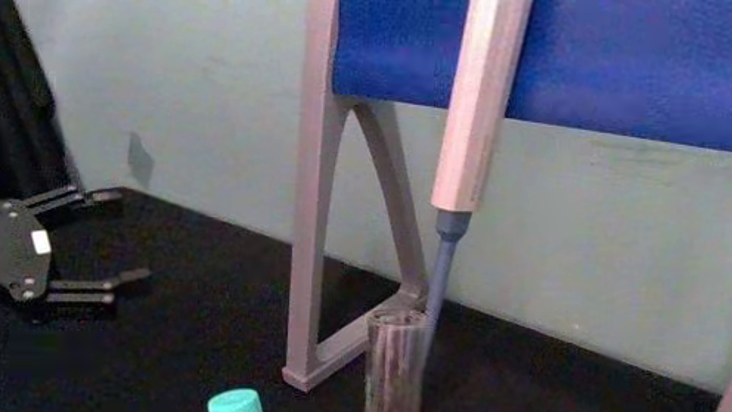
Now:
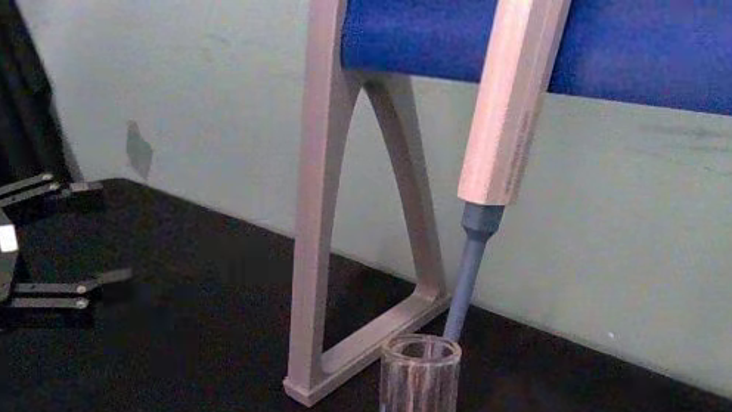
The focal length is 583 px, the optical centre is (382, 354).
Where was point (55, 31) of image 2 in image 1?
[60, 50]
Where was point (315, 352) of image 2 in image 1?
[311, 342]
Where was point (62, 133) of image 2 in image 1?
[65, 145]
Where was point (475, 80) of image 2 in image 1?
[446, 106]
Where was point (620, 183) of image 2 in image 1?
[578, 192]
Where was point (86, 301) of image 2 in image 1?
[112, 296]
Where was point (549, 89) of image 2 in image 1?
[507, 115]
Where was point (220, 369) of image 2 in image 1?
[224, 361]
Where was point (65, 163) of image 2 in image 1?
[67, 173]
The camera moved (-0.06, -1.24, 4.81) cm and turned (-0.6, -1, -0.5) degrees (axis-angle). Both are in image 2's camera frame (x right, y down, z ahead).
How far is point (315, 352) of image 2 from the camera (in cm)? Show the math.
Match in image 1: (311, 342)
Lens distortion: small
Corrected for the turn = (311, 342) rotated by (0.6, 1, 0.5) degrees = (321, 335)
Disparity in y = 335 − 352 = -17 px
Pixels from centre = 335 − 354 = -19 px
Depth = (focal length × move down − pixels from centre × move ahead) ÷ disparity = (583 × (-1.24) − (-19) × 4.81) ÷ (-17) = (-722.92 − (-91.39)) ÷ (-17) = -631.53 ÷ (-17) = 37.1 cm
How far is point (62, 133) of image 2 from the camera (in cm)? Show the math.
Match in image 1: (65, 145)
Lens distortion: small
Corrected for the turn = (65, 145) rotated by (0.6, 1, 0.5) degrees = (79, 137)
Disparity in x = 79 − 62 = 17 px
Pixels from centre = 79 − 382 = -303 px
Depth = (focal length × move right − pixels from centre × move ahead) ÷ disparity = (583 × (-0.06) − (-303) × 4.81) ÷ 17 = (-34.98 − (-1457.43)) ÷ 17 = 1422.45 ÷ 17 = 83.7 cm
